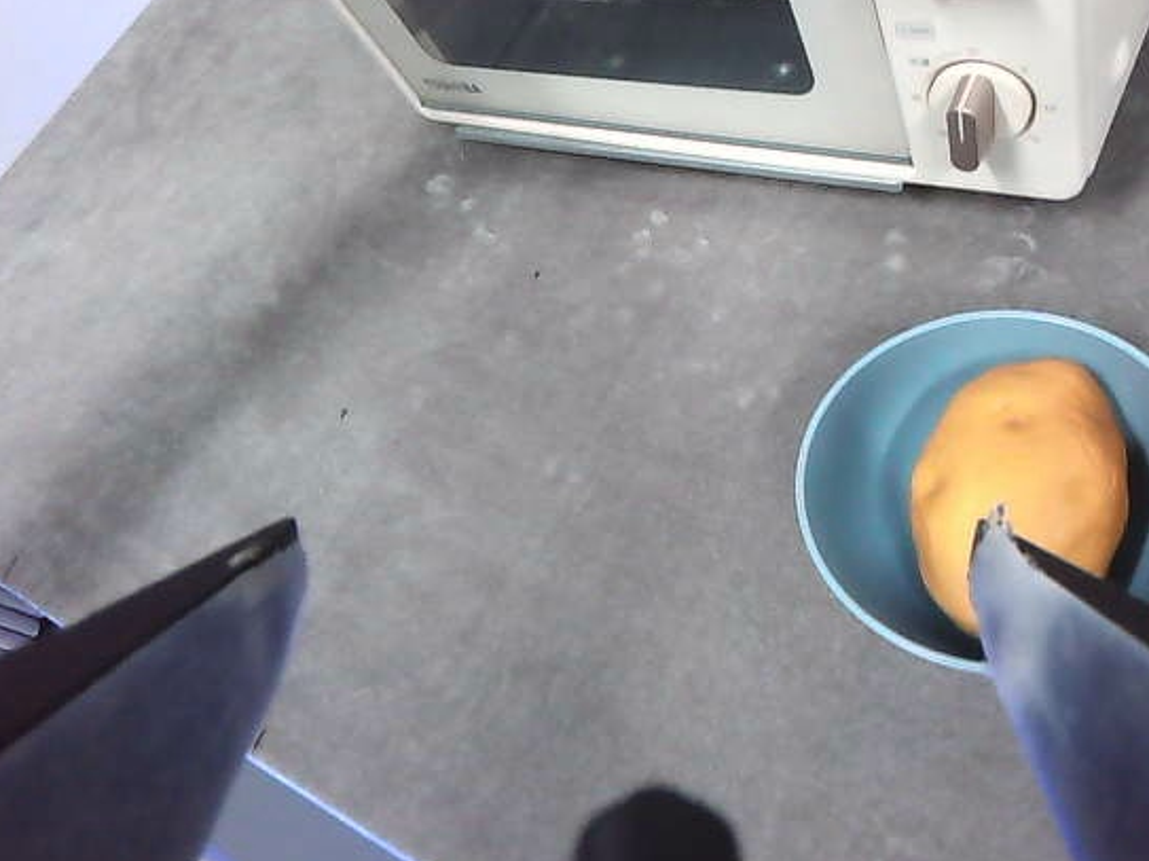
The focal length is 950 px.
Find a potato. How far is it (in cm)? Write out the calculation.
Pixel: (1020, 462)
Opposite edges: (912, 534), (1124, 437)
Size in the image = sqrt((1124 - 912)^2 + (534 - 437)^2) = 233 px
True size: about 7.2 cm
Depth = focal length * true size / size in the image = 950 * 7.2 / 233 = 29.4 cm
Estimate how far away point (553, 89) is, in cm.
47.5
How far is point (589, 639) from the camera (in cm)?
37.6
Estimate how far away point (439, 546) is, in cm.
42.7
